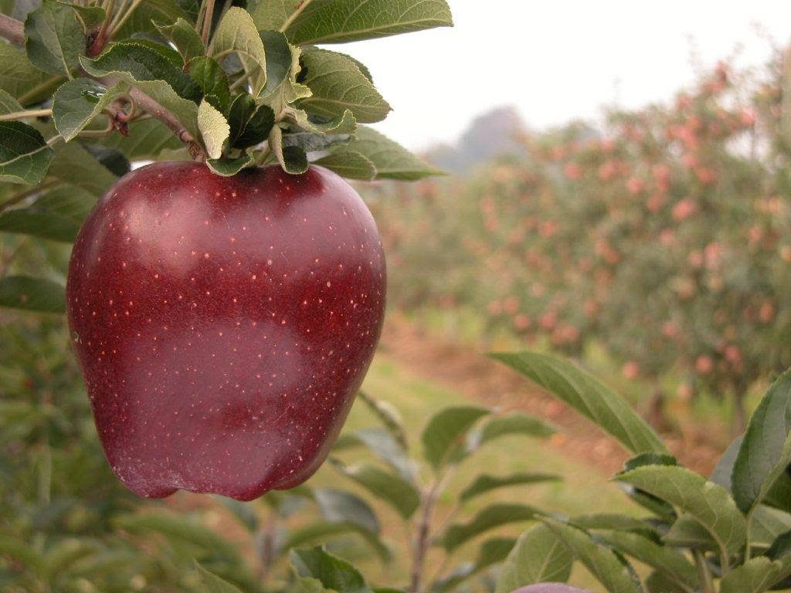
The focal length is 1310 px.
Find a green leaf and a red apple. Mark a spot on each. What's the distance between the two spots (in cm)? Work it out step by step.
Green leaf: pixel (586, 398), depth: about 36.1 cm
Red apple: pixel (223, 323), depth: about 34.1 cm
Gap across the image: about 10.0 cm
Depth gap = 36.1 - 34.1 = 2.0 cm
Total distance = sqrt(gap across the image^2 + depth gap^2) = sqrt(10.0^2 + 2.0^2) = 10.2 cm
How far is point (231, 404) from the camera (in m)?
0.34
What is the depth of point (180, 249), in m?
0.34
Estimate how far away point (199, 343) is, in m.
0.34
